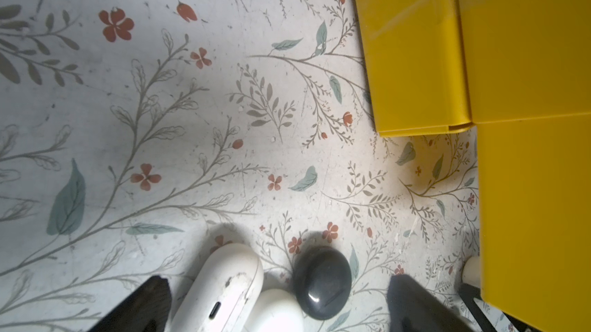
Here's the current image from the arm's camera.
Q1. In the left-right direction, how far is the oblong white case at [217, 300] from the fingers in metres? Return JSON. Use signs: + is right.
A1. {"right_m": -0.033}

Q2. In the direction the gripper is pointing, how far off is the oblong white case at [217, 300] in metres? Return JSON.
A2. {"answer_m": 0.020}

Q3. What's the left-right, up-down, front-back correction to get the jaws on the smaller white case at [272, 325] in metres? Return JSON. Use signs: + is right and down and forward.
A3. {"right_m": -0.002, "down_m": 0.070, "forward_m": 0.025}

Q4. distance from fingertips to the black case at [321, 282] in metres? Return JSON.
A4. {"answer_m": 0.087}

